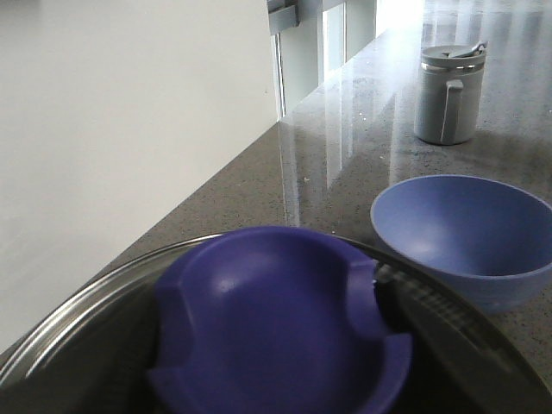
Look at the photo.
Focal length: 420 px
With respect to the gripper tips, the lateral displacement of the blue bowl located at (466, 224) is 19.3 cm right.
Only counting the approach direction, the blue bowl located at (466, 224) is forward of the fingertip plane by 28.8 cm.
